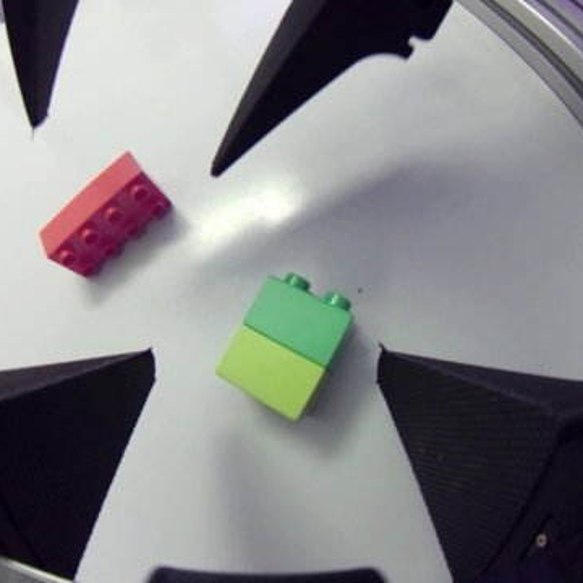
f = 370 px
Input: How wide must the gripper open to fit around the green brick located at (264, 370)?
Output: 0.7 inches.
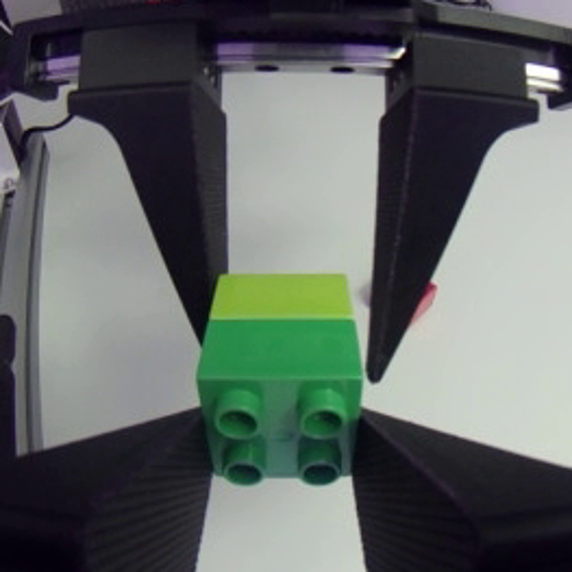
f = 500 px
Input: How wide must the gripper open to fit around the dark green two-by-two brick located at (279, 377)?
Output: 1.3 inches.
